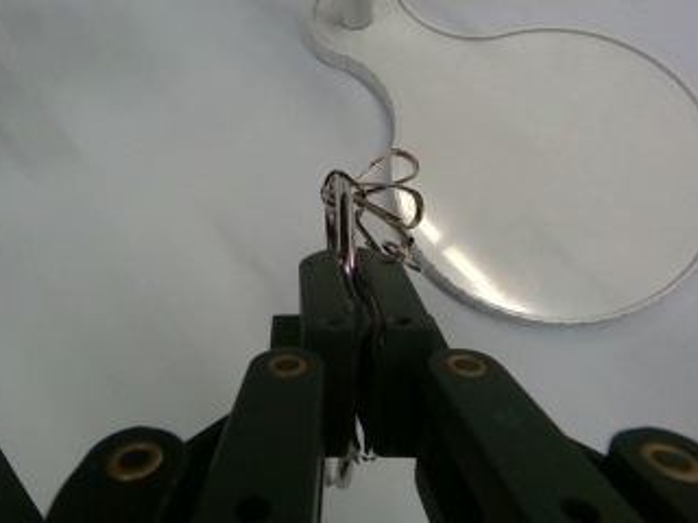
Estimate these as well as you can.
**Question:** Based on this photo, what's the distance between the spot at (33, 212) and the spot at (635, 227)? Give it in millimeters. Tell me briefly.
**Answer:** The spot at (33, 212) and the spot at (635, 227) are 353 mm apart.

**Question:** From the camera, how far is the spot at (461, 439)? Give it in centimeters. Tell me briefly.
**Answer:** The spot at (461, 439) sits 6 cm from the camera.

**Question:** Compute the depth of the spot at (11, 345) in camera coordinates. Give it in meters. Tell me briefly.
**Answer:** The camera is separated from the spot at (11, 345) by 0.27 m.

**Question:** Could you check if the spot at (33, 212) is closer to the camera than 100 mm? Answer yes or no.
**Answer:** no

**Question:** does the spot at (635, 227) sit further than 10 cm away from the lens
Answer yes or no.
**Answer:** yes

